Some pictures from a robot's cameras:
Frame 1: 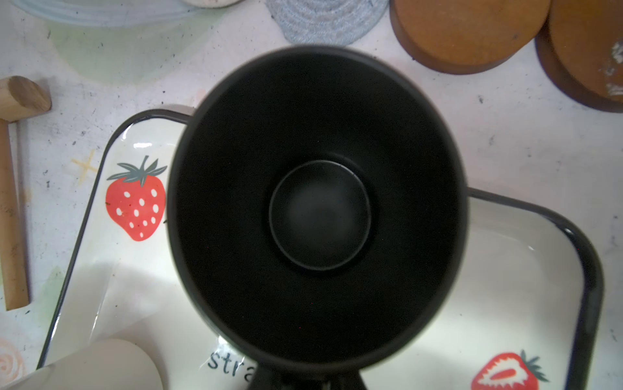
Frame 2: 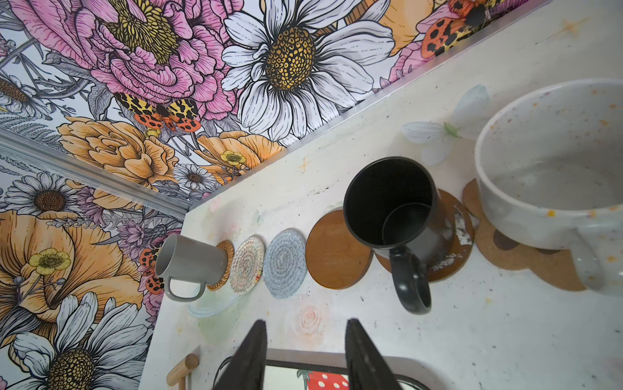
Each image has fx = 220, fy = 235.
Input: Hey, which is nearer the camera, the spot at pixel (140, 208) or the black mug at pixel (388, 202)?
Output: the black mug at pixel (388, 202)
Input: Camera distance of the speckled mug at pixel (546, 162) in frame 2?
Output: 196 mm
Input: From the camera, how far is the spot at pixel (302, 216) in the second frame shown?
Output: 401 mm
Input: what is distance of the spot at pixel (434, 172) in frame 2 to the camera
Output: 281 mm
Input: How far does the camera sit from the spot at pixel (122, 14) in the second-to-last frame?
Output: 202 mm
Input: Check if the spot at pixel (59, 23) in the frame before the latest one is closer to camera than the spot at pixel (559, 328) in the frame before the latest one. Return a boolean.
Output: false
